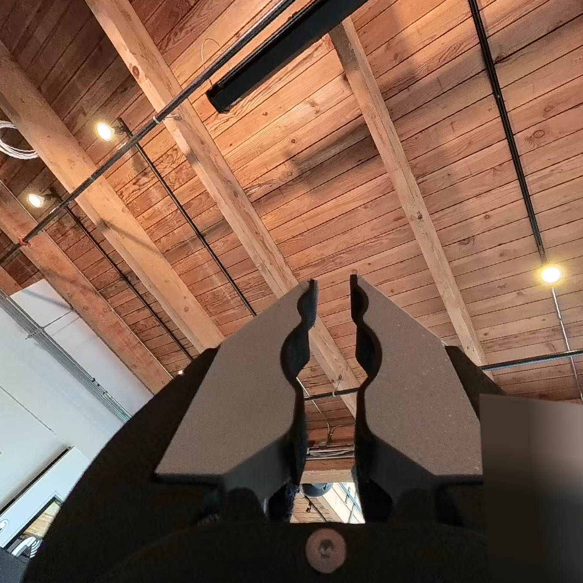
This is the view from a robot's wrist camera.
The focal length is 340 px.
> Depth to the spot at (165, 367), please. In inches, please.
It's roughly 182.1 in from the lens.
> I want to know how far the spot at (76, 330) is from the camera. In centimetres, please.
I'd say 469.2 cm.
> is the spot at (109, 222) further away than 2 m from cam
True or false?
true
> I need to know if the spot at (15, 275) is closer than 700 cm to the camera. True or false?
true
